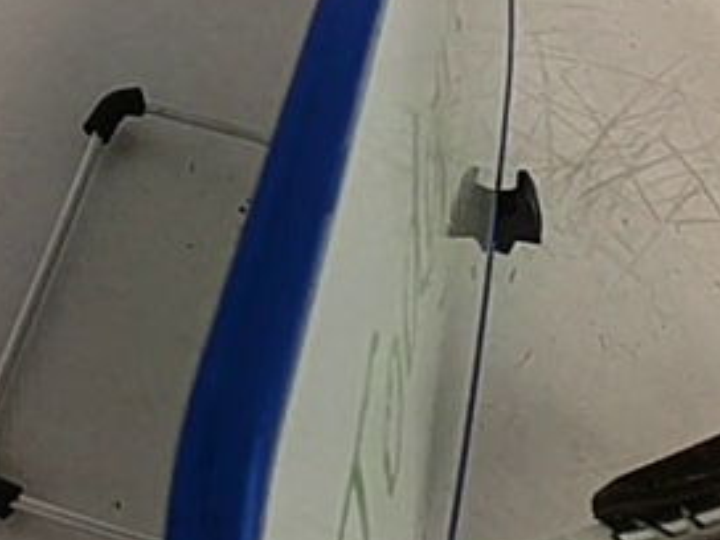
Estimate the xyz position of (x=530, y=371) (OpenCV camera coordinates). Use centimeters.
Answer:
(6.4, 3.8, 33.3)

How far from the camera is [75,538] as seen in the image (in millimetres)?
245

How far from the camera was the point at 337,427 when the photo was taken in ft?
0.28

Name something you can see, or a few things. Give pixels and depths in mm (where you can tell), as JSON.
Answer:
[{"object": "wire stand", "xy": [35, 297]}, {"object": "whiteboard", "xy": [271, 289], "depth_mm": 63}]

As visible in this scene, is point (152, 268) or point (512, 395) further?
point (512, 395)

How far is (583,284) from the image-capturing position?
1.198 ft

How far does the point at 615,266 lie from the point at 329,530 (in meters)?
0.31

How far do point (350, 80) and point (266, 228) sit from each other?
1.6 cm

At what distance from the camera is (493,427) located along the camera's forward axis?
31.5 cm

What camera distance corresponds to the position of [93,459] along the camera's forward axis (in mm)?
260

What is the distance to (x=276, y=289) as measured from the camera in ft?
0.21

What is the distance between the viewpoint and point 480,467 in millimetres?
305

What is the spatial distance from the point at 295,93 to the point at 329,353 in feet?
0.07

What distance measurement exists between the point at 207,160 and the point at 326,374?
0.865ft

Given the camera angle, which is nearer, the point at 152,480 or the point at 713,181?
the point at 152,480

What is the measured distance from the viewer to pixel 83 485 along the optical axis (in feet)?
0.83

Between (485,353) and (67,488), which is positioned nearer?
(67,488)

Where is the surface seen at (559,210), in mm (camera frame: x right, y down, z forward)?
(86, -25, 382)
